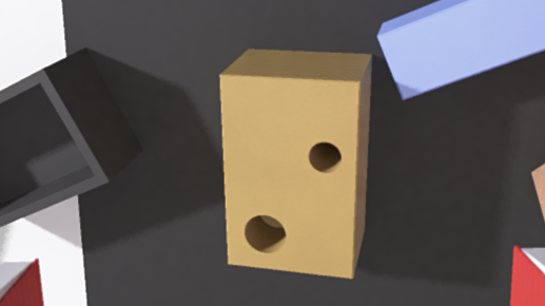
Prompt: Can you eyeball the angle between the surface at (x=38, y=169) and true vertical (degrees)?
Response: 90°

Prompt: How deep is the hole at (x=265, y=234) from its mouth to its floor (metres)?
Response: 0.021 m

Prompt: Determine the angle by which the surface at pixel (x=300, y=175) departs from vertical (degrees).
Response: 90°

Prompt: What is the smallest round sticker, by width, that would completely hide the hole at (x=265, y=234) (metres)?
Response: 0.016 m

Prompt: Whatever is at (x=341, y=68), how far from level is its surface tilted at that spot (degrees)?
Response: 90°

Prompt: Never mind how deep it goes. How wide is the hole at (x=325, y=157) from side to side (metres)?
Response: 0.012 m

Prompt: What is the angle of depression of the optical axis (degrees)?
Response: 64°

